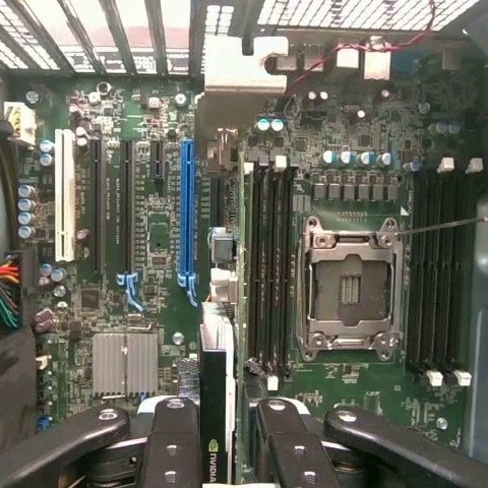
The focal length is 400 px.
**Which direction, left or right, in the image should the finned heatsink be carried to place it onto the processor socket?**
right

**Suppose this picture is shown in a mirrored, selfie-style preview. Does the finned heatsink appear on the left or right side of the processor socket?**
right

